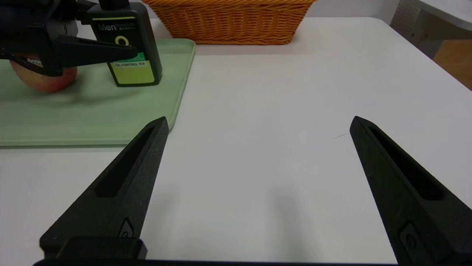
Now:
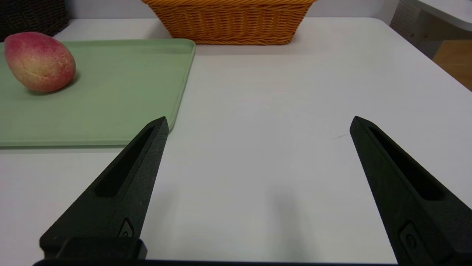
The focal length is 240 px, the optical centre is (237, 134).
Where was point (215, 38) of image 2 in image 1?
[216, 38]
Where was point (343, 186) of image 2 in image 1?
[341, 186]
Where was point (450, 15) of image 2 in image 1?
[450, 15]
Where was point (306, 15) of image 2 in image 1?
[306, 15]
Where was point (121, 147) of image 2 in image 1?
[121, 146]
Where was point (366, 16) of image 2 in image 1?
[366, 16]
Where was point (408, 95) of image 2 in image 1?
[408, 95]
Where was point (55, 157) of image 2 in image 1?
[56, 156]
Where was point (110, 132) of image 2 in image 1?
[110, 132]
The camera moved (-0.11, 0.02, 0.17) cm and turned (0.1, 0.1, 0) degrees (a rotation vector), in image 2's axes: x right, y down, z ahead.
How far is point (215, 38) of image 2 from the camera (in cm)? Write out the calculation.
Same point in image 1: (216, 38)
Lens distortion: small
With the camera's turn undone = (216, 38) rotated by (-0.1, -0.1, 0) degrees = (216, 38)
Disparity in x = 216 - 215 = 1 px, too small to triangulate
Depth by eye ≈ 43.5 cm
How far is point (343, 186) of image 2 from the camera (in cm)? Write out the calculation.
Same point in image 1: (341, 186)
Lens distortion: small
With the camera's turn undone = (341, 186) rotated by (-0.1, -0.1, 0) degrees = (341, 186)
Disparity in x = 341 - 343 = -2 px, too small to triangulate
Depth by eye ≈ 21.7 cm
